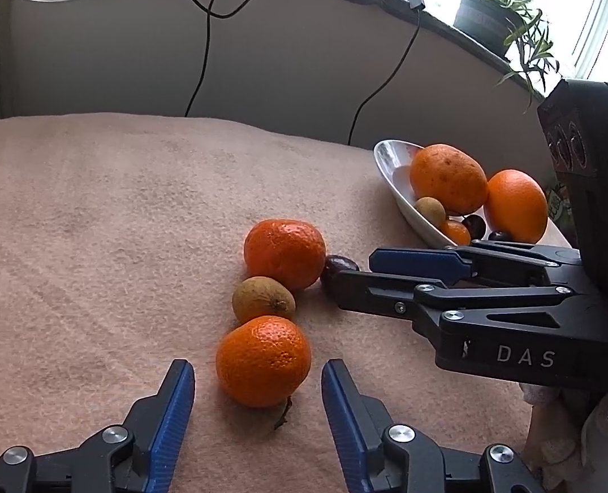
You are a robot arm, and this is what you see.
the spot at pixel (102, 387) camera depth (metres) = 0.107
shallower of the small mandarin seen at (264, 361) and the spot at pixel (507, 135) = small mandarin seen at (264, 361)
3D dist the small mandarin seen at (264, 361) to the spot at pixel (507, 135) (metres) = 0.739
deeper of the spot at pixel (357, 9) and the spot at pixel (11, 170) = spot at pixel (357, 9)
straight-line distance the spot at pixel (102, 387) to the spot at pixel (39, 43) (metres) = 0.419
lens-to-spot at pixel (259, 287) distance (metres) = 0.147
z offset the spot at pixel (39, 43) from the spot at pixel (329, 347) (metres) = 0.112
